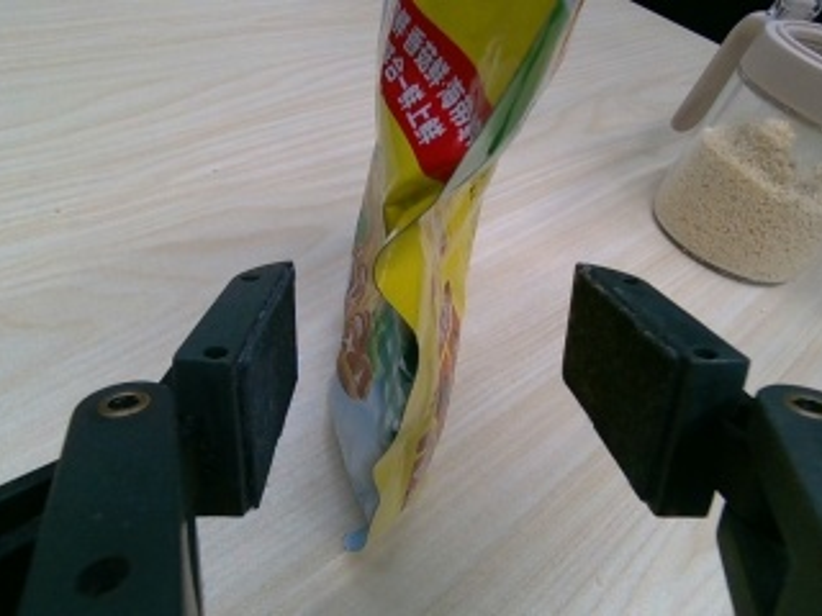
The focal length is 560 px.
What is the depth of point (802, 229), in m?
0.243
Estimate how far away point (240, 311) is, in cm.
8.7
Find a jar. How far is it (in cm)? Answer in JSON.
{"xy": [820, 121], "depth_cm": 21.6}
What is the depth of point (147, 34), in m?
0.319
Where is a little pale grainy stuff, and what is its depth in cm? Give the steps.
Pixel: (753, 209)
Edge pixels: (694, 144), (808, 258)
Apparent size = sqrt((808 - 694)^2 + (258 - 144)^2) = 161 px
True size ≈ 7.3 cm
Distance from the camera = focal length * true size / apparent size = 560 * 7.3 / 161 = 25.4 cm
